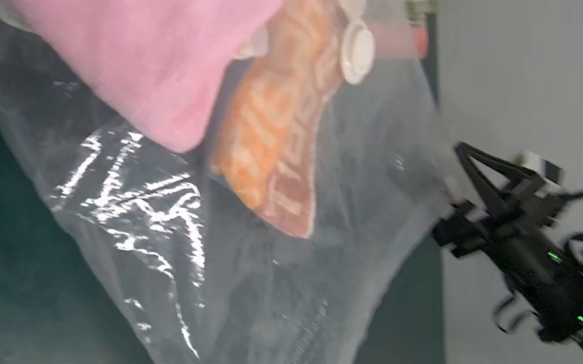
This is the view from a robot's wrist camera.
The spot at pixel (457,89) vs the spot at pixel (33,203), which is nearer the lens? the spot at pixel (33,203)
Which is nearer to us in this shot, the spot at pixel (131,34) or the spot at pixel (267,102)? the spot at pixel (131,34)
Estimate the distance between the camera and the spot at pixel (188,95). roughly 18.3 centimetres
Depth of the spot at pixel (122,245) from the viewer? roughly 22.2 centimetres
